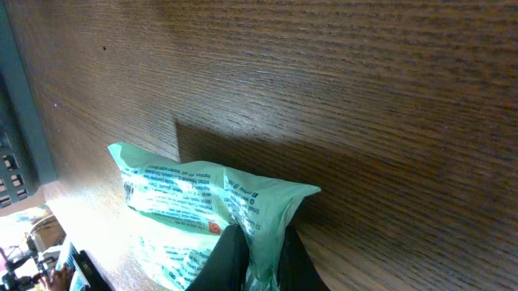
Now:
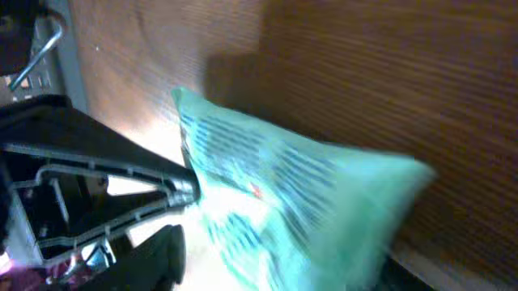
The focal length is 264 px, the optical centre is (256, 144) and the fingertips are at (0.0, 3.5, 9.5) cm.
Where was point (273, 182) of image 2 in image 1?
[226, 213]
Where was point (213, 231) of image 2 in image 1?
[175, 274]
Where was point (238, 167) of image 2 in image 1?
[191, 207]
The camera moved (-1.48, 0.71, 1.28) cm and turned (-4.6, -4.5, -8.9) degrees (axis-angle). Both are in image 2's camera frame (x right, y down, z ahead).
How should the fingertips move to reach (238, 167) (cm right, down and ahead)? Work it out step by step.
In image 1: (191, 207)
Lens distortion: small
With the camera's turn undone = (191, 207) rotated by (4.6, 4.5, 8.9) degrees = (206, 175)
Shift in x = 206 - 238 = -32 px
Pixels from centre = 206 - 256 = -50 px
Depth = (focal length · move right - pixels from centre · move ahead) / shift = (264 · (-1.48) - (-50) · 1.28) / (-32) = (-390.72 - (-64)) / (-32) = -326.72 / (-32) = 10.2 cm
Right of the camera = (x - centre x) · depth / focal length = (238 - 256) · 10.2 / 264 = -0.7 cm
Down from the camera = (y - centre y) · depth / focal length = (167 - 144) · 10.2 / 264 = 0.9 cm
From the fingertips = (right, down, depth) - fingertips = (-0.7, 0.9, 10.2) - (0.0, 3.5, 9.5) = (-0.7, -2.6, 0.7) cm
Between the fingers? no
